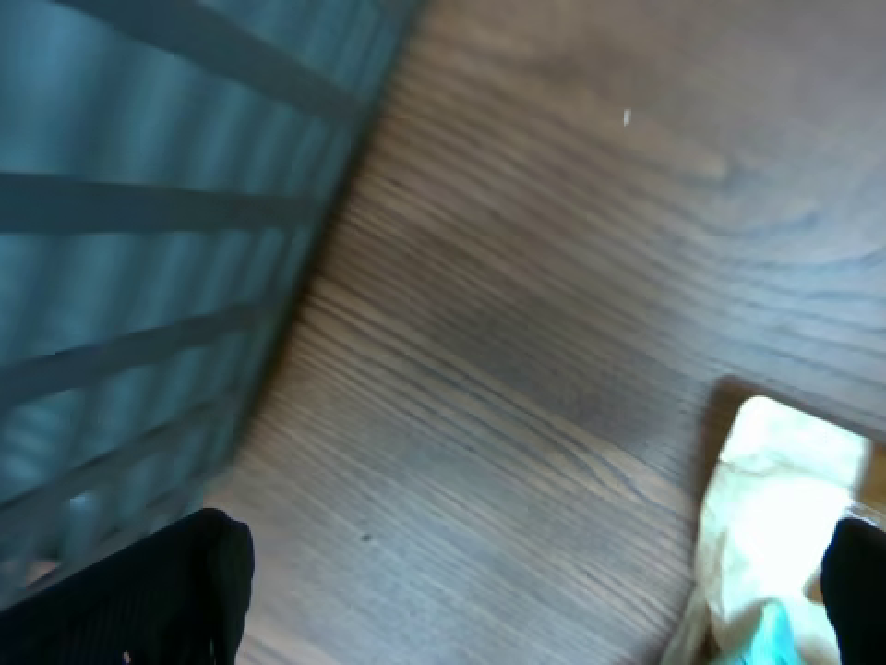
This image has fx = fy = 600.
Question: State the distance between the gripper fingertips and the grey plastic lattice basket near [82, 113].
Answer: 13.8 cm

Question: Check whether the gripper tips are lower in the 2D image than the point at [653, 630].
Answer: no

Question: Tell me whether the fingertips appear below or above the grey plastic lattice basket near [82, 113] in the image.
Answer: below

